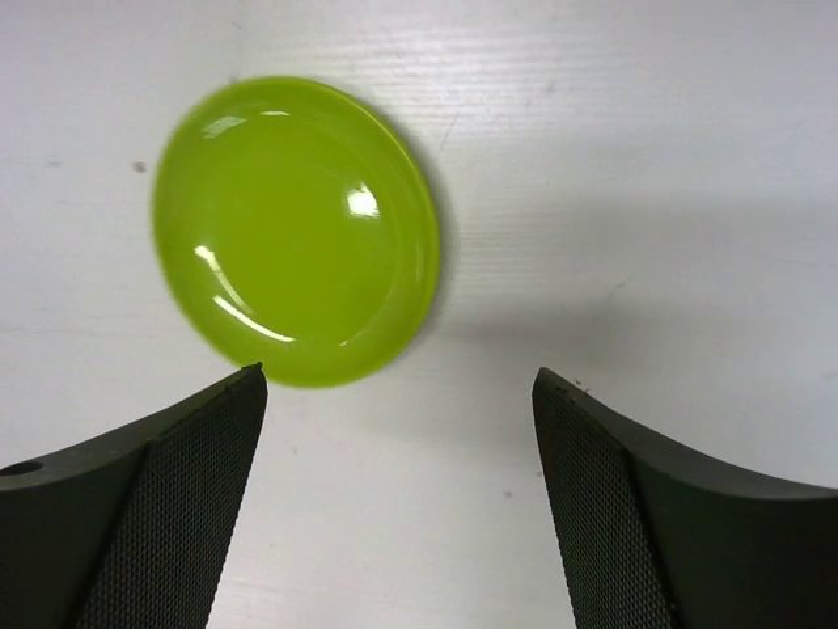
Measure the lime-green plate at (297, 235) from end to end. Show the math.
Physical size: about 15.1 cm
Opposite edges: (295, 79), (295, 384)
Apparent size = 384 - 79 = 305 px
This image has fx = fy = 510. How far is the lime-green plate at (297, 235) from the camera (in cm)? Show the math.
Distance = focal length * physical size / apparent size = 510 * 15.1 / 305 = 25.2 cm
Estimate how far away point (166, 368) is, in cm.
31.0
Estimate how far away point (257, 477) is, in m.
0.32
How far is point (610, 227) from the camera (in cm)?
22.6
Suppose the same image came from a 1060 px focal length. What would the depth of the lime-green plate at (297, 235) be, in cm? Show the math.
Distance = focal length * physical size / apparent size = 1060 * 15.1 / 305 = 52.5 cm
